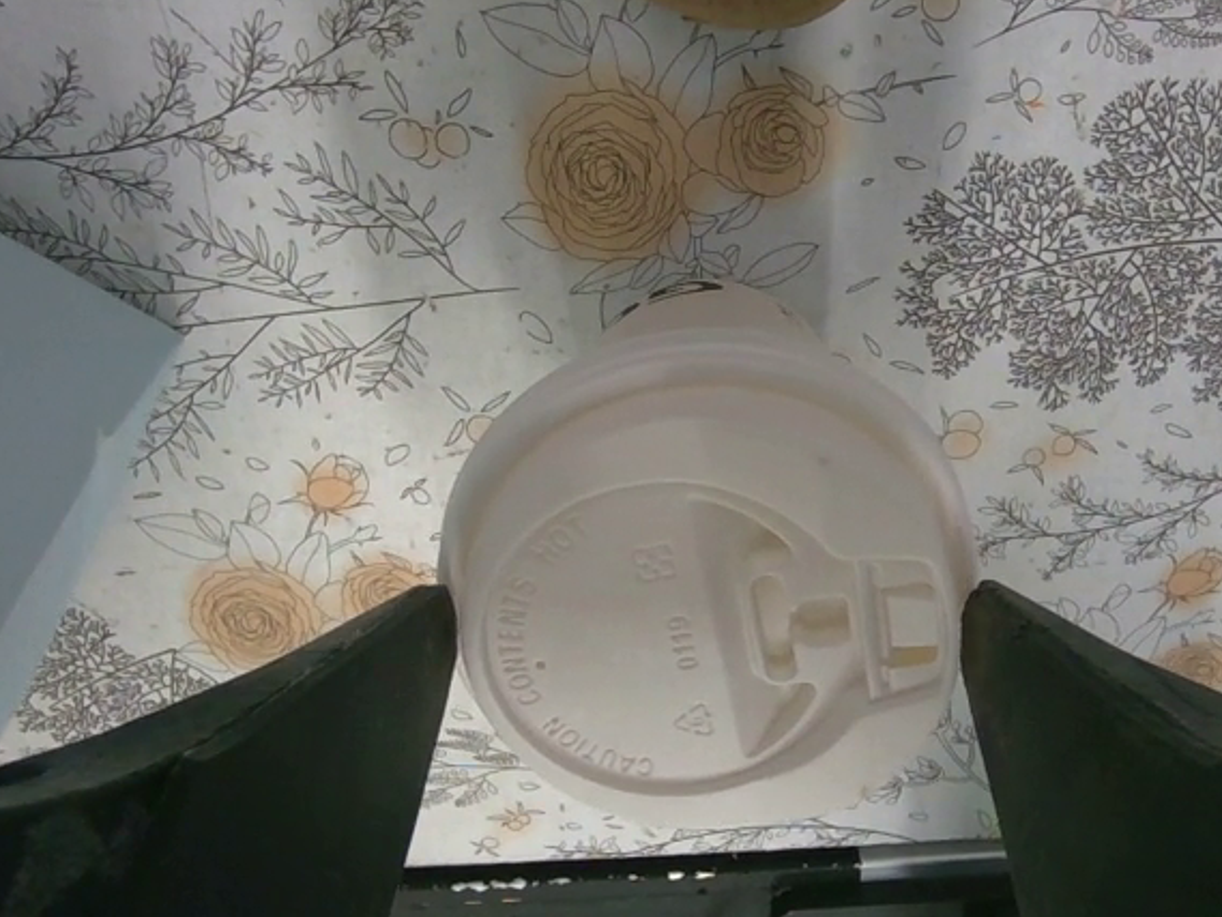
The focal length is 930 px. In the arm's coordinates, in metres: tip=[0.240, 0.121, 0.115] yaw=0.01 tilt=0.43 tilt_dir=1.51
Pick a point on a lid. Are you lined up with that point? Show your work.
Lid: pixel (709, 544)
Going straight down, the gripper lands at: (704, 599)
Gap right in the image ≈ 0.000 m
Gap up in the image ≈ 0.018 m
Image right, in the arm's axes = (cos(yaw), sin(yaw)) = (cos(0.01), sin(0.01)) = (1.000, 0.010)
Image up, in the arm's axes = (-sin(yaw), cos(yaw)) = (-0.010, 1.000)
Move = gap right × image right + gap up × image up = 0.000 × (1.000, 0.010) + 0.018 × (-0.010, 1.000) = (0.000, 0.018) m
Goal = tip + move = (0.240, 0.121) + (0.000, 0.018) = (0.240, 0.139) m
Length of the move = √(0.000² + 0.018²) = 0.018 m
Lined up (within 0.02 m)? 0.018 < 0.02, so yes
